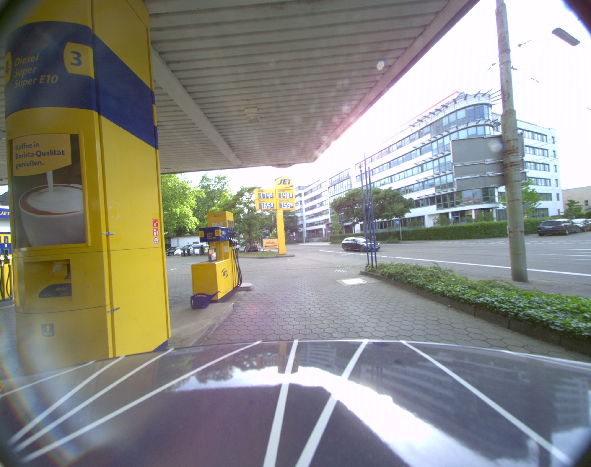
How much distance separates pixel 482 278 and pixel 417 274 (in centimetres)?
310

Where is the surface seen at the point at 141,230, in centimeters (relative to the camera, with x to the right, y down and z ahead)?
(-184, -6, 246)

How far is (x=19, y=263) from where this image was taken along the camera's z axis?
5.71ft

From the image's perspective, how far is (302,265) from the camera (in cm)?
1374

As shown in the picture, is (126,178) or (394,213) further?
(394,213)

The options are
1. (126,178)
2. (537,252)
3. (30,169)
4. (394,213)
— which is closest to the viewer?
(30,169)

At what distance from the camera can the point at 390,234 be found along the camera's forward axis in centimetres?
3490

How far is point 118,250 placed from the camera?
7.01 ft

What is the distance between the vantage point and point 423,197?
37.4 meters

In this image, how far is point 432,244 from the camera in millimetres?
23636

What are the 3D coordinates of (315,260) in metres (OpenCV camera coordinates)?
(1.47, 1.91, 16.04)

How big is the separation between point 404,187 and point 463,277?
125 ft

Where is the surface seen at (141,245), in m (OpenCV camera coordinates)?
(-1.83, 0.12, 2.45)

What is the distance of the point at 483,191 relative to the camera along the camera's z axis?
6.26m

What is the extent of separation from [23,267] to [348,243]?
70.2 feet

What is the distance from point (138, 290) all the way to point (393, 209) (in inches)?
1249

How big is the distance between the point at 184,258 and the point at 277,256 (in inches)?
521

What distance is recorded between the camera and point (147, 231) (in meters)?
2.56

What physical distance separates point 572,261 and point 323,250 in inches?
722

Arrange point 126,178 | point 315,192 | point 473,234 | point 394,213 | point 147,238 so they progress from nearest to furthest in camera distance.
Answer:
point 126,178
point 147,238
point 473,234
point 394,213
point 315,192

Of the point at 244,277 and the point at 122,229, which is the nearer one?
the point at 122,229

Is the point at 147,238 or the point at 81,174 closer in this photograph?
the point at 81,174

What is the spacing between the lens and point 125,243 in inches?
87.4
